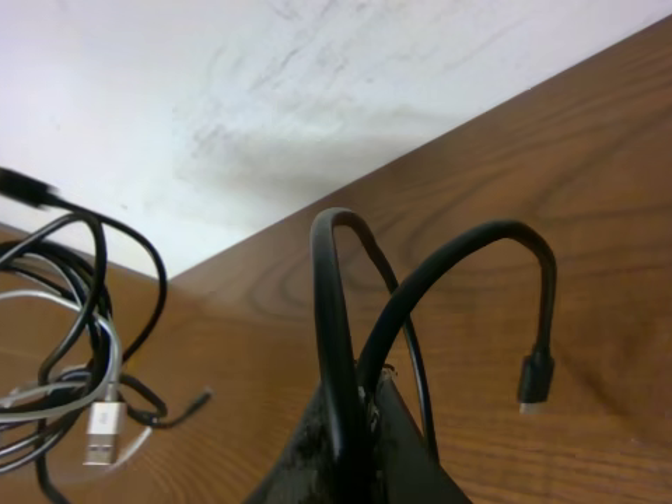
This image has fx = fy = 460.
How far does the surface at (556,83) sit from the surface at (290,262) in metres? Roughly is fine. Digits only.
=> 0.33
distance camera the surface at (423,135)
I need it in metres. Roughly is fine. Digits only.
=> 0.40
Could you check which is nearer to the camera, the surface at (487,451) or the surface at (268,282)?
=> surface at (487,451)
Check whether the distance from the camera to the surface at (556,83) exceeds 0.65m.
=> No.
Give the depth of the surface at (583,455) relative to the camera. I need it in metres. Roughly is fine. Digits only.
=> 0.20
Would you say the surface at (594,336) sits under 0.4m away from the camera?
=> Yes.
